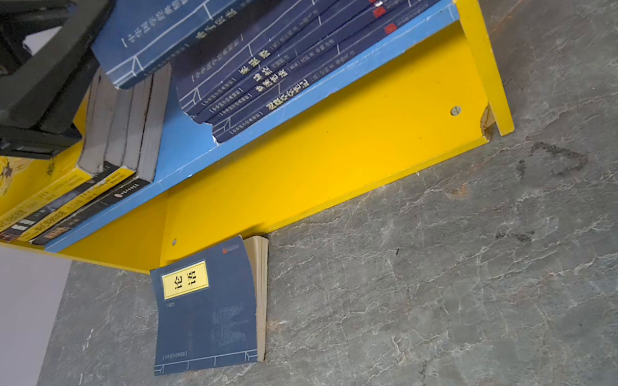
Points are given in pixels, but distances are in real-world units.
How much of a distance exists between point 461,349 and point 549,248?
99 millimetres

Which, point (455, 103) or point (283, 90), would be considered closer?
point (283, 90)

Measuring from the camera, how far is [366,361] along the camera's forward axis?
29.5 centimetres

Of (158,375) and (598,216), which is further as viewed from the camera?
(158,375)

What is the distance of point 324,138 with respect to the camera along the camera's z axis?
0.413 meters

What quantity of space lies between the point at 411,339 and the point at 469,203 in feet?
0.397

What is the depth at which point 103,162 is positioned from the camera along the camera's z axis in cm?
30.8

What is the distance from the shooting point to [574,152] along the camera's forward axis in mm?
243

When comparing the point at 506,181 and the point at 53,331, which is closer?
the point at 506,181

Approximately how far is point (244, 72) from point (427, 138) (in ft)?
0.588

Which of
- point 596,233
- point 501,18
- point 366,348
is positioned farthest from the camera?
point 501,18

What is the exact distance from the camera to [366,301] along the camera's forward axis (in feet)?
1.036

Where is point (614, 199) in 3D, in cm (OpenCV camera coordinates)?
(22.0, 0.4, 21.6)

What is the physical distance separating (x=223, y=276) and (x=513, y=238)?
0.319 metres

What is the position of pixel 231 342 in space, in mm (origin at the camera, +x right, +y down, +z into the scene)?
(-84, 158, 394)

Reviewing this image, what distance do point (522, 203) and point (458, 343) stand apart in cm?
11.8

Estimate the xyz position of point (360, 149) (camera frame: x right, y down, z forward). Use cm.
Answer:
(5.8, -4.3, 37.2)

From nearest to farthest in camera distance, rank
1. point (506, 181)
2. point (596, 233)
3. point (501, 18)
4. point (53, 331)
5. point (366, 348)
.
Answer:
point (596, 233)
point (506, 181)
point (366, 348)
point (501, 18)
point (53, 331)

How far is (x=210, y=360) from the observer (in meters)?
0.408

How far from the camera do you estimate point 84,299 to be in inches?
26.70

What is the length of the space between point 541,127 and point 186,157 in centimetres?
30.1

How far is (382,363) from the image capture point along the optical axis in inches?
11.25

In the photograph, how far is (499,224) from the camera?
261mm
